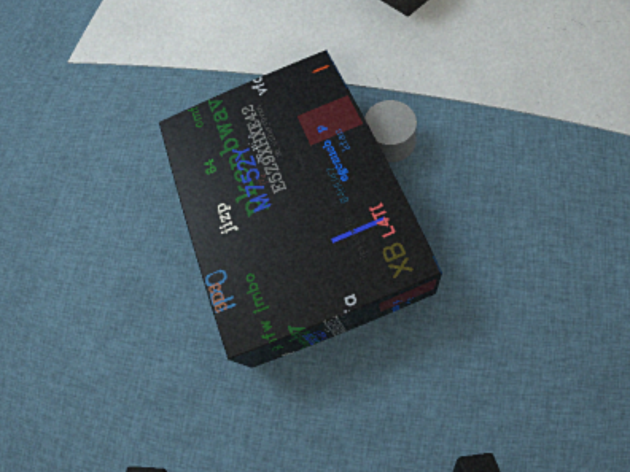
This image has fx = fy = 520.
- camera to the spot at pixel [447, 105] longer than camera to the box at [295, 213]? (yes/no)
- yes
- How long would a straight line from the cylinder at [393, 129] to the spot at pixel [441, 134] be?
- 4 cm
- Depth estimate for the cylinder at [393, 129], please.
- 35 cm
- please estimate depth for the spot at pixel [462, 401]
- 30 cm
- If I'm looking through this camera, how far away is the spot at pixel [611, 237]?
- 32 cm
